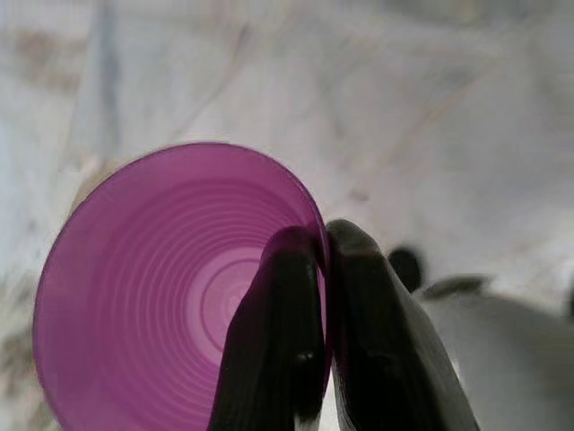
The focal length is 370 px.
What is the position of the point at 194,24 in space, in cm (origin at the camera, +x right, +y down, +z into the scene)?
(-21.0, -42.0, 80.2)

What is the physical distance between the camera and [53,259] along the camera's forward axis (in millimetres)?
108

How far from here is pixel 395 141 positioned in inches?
25.54

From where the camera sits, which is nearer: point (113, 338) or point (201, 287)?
point (113, 338)

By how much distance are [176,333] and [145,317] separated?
0.01 meters

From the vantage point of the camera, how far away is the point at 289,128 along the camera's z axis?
70.5cm

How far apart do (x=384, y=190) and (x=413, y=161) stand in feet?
0.24

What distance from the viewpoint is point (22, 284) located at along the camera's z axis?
886 mm

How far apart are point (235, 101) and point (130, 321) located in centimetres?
68.5

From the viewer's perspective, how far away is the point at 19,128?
0.88 m

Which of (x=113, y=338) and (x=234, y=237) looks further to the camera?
(x=234, y=237)

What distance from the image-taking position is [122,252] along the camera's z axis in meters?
0.13

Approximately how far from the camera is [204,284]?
0.15m

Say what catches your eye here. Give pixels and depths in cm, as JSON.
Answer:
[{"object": "purple cup", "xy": [152, 295], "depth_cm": 13.8}]

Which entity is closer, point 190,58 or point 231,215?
point 231,215

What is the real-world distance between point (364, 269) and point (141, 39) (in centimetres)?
93.8

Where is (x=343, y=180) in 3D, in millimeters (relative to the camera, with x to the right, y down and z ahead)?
(99, -62, 671)

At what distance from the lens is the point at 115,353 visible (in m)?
0.12
